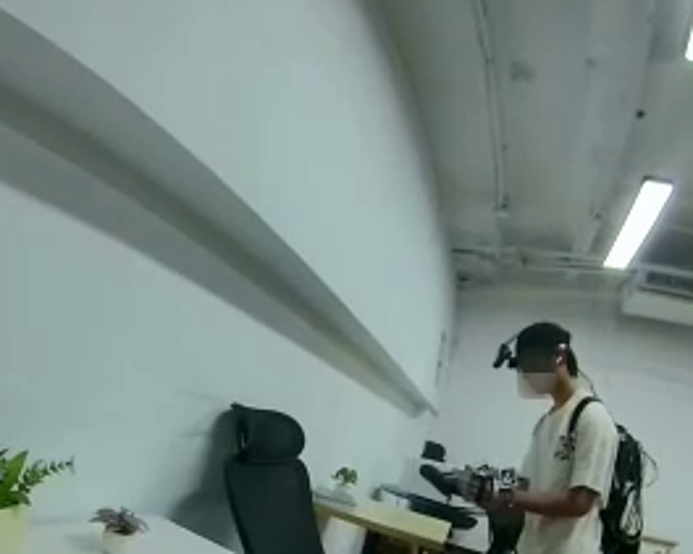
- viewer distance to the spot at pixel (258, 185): 91 cm
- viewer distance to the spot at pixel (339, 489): 166 cm
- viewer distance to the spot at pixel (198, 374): 92 cm
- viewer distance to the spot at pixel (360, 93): 161 cm
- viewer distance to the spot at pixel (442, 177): 337 cm
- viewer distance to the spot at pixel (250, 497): 84 cm
